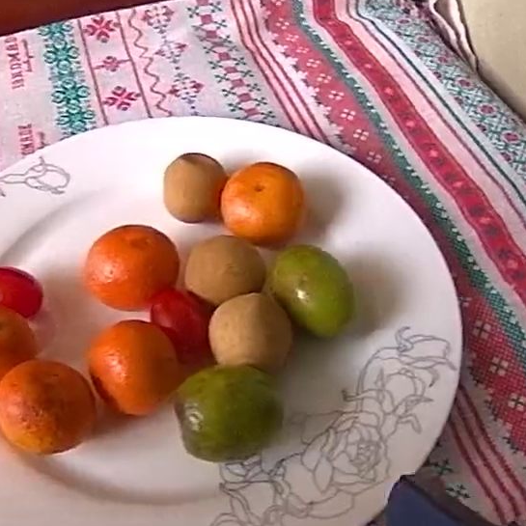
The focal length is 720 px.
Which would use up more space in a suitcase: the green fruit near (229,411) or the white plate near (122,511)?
The white plate.
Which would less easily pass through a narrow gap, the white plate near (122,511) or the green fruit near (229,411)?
The white plate.
